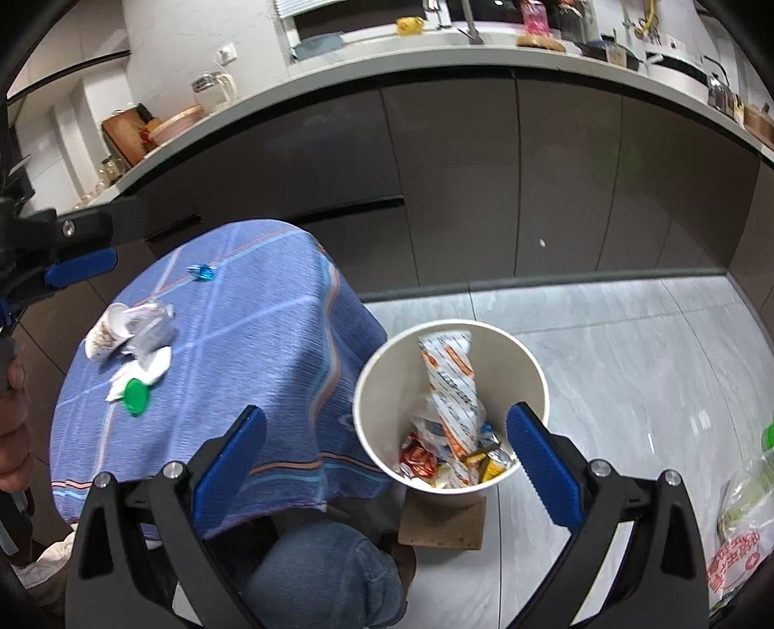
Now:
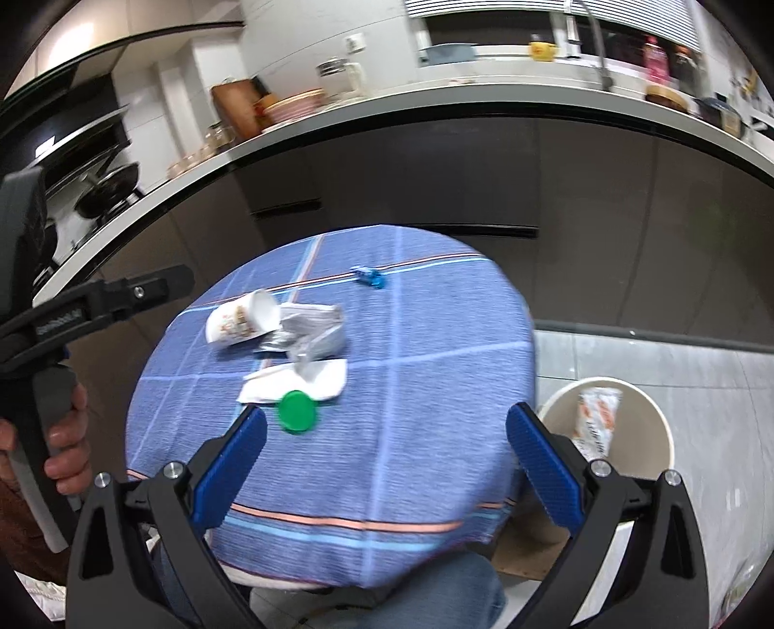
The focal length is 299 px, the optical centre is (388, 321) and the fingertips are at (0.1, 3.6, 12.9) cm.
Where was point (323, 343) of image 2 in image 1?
[149, 336]
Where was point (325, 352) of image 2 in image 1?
[157, 344]
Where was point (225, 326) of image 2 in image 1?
[95, 341]
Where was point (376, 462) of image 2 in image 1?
[175, 425]
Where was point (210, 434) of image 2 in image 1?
[93, 434]
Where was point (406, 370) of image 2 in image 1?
[208, 344]
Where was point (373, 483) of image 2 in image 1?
[171, 443]
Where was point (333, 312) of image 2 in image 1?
[157, 308]
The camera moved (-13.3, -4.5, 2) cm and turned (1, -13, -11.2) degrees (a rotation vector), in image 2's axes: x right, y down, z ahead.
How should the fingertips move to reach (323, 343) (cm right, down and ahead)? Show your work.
Same point in image 1: (149, 336)
Lens distortion: too large to triangulate
Depth ~ 27.6 cm
Right of the camera = (x - centre x) * depth / focal length = (323 - 388) * 27.6 / 299 = -6.0 cm
Down from the camera = (y - centre y) * depth / focal length = (343 - 321) * 27.6 / 299 = 2.0 cm
Offset = (right, down, depth) - fingertips = (-6.0, 2.0, 27.6) - (0.1, 3.6, 12.9) = (-6.1, -1.6, 14.7) cm
Between the fingers? no
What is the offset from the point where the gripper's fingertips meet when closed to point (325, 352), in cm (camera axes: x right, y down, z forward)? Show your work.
Same point in image 1: (157, 344)
Lens distortion: too large to triangulate
Depth ~ 28.9 cm
Right of the camera ~ -6.2 cm
Down from the camera ~ 3.1 cm
Offset = (right, down, depth) - fingertips = (-6.2, 3.1, 28.9) - (0.1, 3.6, 12.9) = (-6.3, -0.5, 16.0) cm
Between the fingers? no
